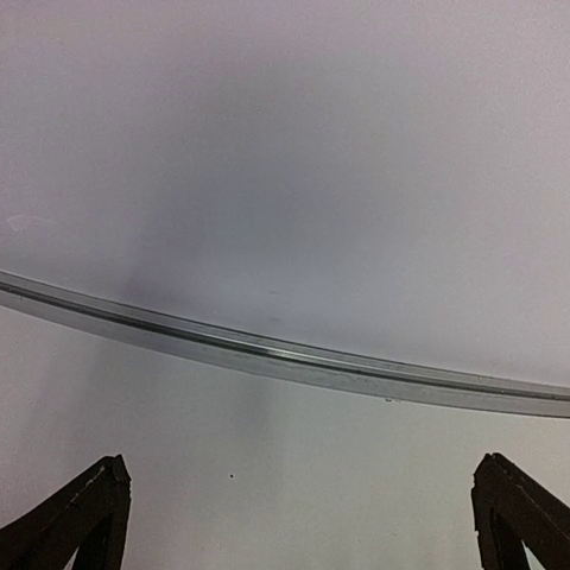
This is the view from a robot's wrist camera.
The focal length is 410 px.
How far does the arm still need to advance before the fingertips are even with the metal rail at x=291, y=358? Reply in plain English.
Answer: The forward distance from the fingertips along the approach axis to the metal rail at x=291, y=358 is 223 millimetres.
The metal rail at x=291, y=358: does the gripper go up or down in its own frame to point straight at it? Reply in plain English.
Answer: For pointing at the metal rail at x=291, y=358, the required vertical shift in the gripper frame is down.
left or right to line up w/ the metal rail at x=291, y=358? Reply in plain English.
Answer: Compared with the jaws, the metal rail at x=291, y=358 is off to the left.
